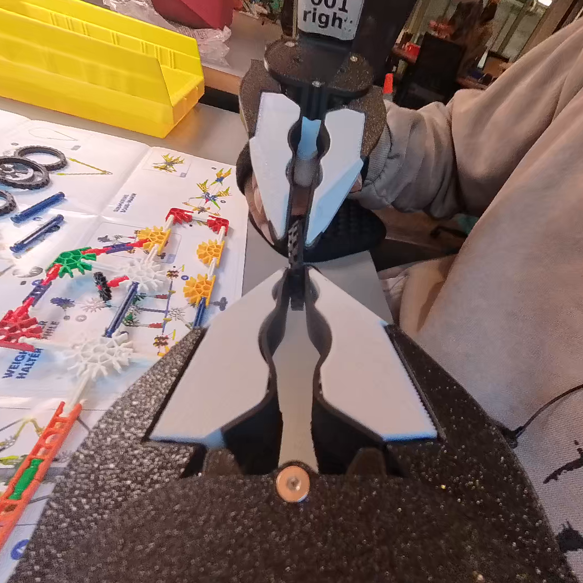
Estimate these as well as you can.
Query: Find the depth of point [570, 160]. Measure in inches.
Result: 7.9 in
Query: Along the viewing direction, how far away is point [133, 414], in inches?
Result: 2.7 in
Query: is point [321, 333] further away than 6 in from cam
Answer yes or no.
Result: No
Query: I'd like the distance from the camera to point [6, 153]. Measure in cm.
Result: 33.6 cm
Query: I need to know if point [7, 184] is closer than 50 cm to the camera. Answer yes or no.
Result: Yes
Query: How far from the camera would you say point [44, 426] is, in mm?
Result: 164 mm
